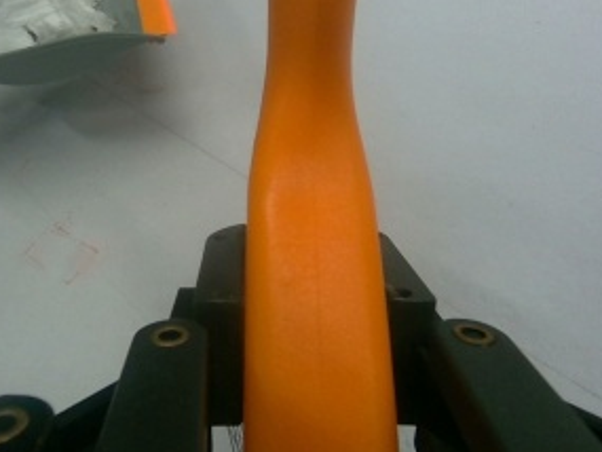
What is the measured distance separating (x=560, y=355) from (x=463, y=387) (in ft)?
0.453

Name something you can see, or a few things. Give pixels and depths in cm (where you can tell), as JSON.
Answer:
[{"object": "orange handle", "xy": [313, 279], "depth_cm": 7.7}, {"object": "dustpan", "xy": [39, 41]}]

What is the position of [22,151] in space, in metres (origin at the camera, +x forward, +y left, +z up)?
(0.298, 0.193, 0.052)

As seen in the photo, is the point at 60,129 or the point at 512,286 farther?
the point at 60,129

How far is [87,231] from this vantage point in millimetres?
244

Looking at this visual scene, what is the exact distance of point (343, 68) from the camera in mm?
97

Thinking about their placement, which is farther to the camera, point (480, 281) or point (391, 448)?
point (480, 281)

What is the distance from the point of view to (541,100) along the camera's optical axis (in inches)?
10.24

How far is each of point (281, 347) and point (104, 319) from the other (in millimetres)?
165

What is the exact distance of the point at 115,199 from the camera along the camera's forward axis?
0.256 meters

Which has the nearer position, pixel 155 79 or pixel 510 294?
pixel 510 294

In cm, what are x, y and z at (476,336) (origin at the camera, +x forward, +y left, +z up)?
(7.6, -2.8, -1.8)

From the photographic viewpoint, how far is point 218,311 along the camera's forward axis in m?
0.077

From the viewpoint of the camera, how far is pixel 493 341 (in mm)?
75

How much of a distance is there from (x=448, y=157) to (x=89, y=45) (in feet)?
0.656

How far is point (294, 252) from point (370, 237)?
1.4 centimetres

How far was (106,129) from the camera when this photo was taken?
298 millimetres

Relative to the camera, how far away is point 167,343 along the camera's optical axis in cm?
6.9
